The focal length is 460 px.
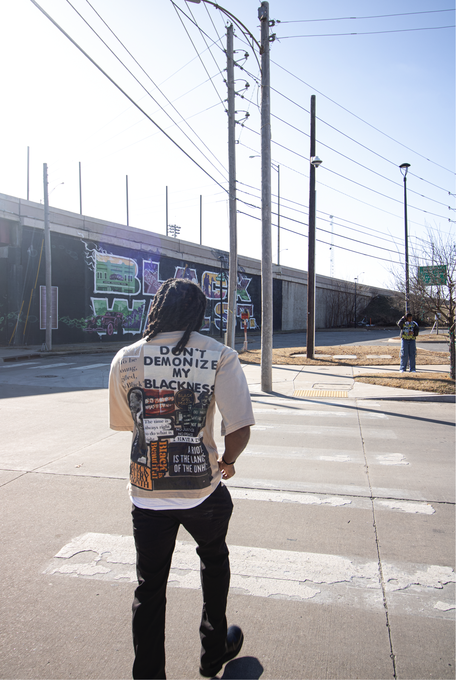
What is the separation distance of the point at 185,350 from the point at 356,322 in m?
51.4

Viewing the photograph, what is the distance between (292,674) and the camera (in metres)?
2.20

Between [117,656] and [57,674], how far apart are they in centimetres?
29

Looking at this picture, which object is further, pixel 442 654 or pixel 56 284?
pixel 56 284

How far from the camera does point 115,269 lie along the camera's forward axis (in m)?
28.3

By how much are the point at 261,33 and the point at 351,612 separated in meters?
12.1

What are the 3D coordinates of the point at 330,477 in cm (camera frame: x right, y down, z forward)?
(110, 148, 495)

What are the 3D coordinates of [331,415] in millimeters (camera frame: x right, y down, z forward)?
(1854, 1359, 8242)

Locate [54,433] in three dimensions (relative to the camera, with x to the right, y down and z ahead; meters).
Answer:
(-2.60, 1.39, 6.86)

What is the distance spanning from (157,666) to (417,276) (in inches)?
516

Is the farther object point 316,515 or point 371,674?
point 316,515

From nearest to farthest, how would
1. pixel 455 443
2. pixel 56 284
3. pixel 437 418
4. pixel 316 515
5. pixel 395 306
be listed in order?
pixel 316 515 < pixel 455 443 < pixel 437 418 < pixel 56 284 < pixel 395 306

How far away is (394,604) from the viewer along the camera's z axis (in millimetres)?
2729

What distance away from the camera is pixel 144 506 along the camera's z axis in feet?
6.63

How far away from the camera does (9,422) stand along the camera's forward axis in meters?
7.50

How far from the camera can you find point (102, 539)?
3.52 meters

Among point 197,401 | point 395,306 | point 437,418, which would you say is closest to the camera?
point 197,401

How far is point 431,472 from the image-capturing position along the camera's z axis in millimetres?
5105

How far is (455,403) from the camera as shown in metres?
9.66

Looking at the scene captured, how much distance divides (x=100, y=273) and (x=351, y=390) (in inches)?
798

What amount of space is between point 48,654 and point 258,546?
1591 mm

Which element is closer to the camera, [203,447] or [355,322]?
[203,447]

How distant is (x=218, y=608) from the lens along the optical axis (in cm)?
209
